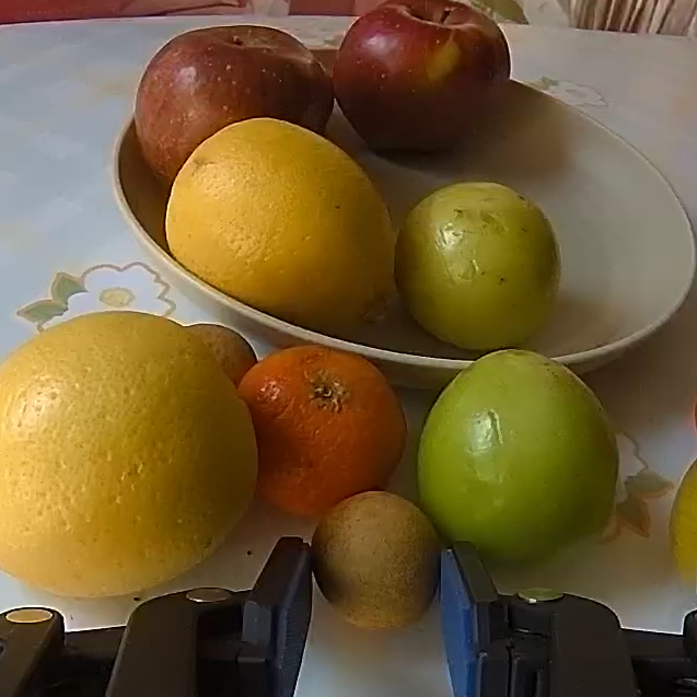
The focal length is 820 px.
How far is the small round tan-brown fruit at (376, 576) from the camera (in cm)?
14.9
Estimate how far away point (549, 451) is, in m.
0.14
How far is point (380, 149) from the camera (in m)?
0.30
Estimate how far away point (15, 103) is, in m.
0.30
